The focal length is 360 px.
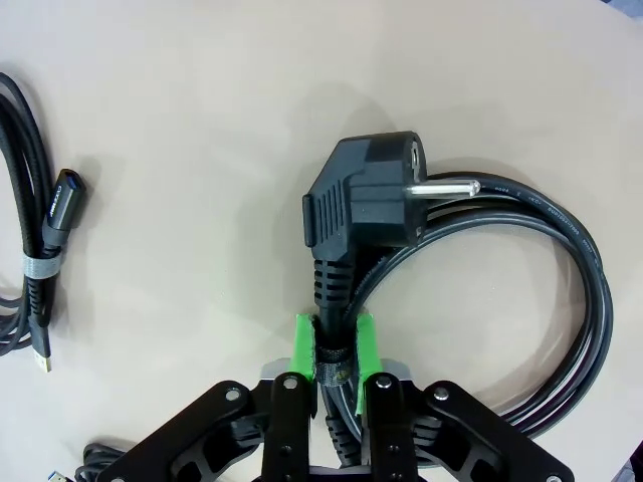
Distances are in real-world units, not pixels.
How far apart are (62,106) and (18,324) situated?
0.385 ft

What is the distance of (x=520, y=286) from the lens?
0.146 metres

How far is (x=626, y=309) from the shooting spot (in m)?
0.151

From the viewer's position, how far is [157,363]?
166 mm

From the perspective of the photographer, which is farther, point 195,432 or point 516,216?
point 516,216

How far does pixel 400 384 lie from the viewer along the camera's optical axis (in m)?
0.099

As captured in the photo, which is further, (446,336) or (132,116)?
(446,336)

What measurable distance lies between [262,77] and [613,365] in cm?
24.7

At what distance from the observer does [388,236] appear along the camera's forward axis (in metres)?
0.109

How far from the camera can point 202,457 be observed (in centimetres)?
8.2

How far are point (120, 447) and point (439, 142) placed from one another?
10.43 inches

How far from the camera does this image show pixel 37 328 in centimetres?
14.1

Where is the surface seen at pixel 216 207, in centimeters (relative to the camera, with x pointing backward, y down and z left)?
(-13.7, -1.7, 4.1)

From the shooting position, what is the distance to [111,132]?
126 mm

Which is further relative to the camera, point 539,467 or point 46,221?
point 46,221

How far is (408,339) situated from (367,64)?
4.56 inches

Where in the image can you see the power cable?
[599, 311]

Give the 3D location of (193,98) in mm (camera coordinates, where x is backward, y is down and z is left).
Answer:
(-122, -57, 48)
